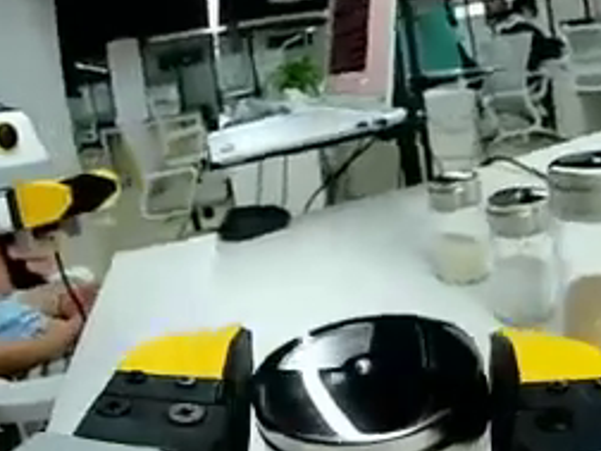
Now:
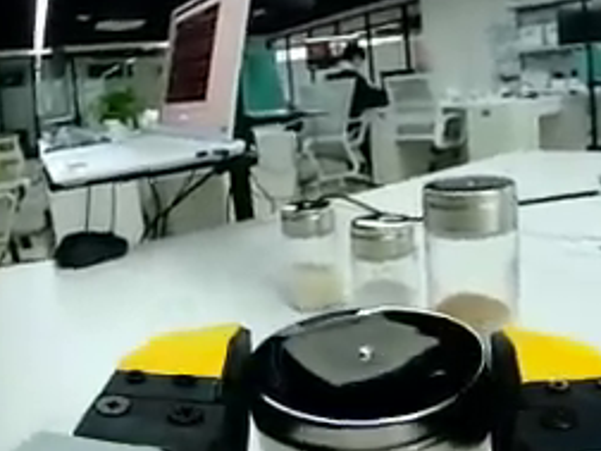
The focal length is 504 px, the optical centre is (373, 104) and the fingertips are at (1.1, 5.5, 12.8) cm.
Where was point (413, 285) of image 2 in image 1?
[548, 263]
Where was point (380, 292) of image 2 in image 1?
[520, 267]
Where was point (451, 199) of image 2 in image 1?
[576, 178]
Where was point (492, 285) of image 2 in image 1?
out of view
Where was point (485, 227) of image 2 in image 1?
out of view
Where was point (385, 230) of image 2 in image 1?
[519, 207]
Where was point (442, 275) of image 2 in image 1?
[570, 257]
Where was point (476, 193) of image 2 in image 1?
out of view
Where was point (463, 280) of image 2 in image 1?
[593, 262]
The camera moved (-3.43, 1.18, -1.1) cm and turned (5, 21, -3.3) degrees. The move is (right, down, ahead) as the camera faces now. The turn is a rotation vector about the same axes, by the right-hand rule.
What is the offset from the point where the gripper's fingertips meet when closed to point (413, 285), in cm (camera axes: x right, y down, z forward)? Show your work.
Same point in image 1: (548, 263)
Lens distortion: too large to triangulate
Depth by eye ≈ 34.0 cm
Right of the camera ≈ 2.8 cm
Down from the camera ≈ 12.8 cm
From the fingertips = (right, down, depth) - fingertips = (2.8, 12.8, 34.0) - (1.1, 5.5, 12.8) = (1.7, 7.3, 21.2) cm
Is that point where the fingertips would close? no
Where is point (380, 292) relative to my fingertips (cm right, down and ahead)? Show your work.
Same point in image 1: (520, 267)
Lens distortion: too large to triangulate
Depth by eye ≈ 33.0 cm
Right of the camera ≈ 0.5 cm
Down from the camera ≈ 12.9 cm
From the fingertips = (right, down, depth) - fingertips = (0.5, 12.9, 33.0) - (1.1, 5.5, 12.8) = (-0.6, 7.4, 20.2) cm
Is that point where the fingertips would close? no
